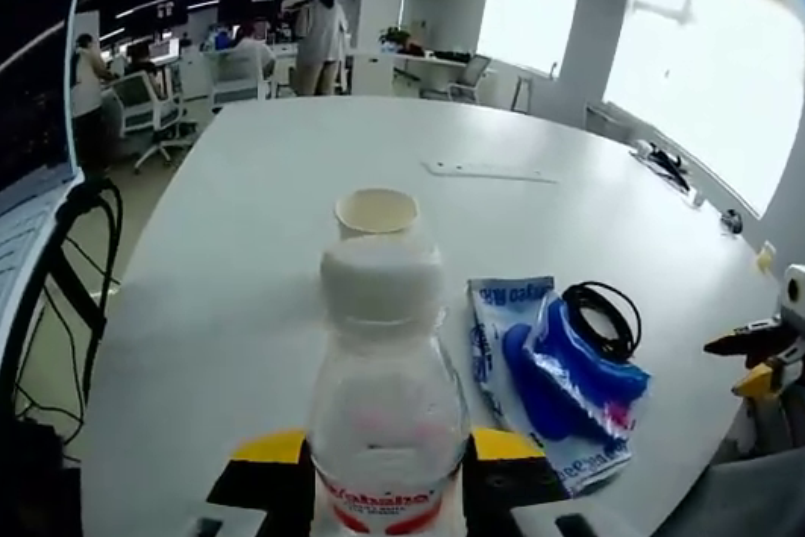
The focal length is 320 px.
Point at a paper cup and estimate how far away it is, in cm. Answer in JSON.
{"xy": [376, 214], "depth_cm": 28.7}
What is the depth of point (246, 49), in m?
1.709
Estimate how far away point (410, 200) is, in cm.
27.4
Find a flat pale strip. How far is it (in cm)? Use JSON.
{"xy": [490, 172], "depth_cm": 54.5}
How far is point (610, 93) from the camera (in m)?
1.954
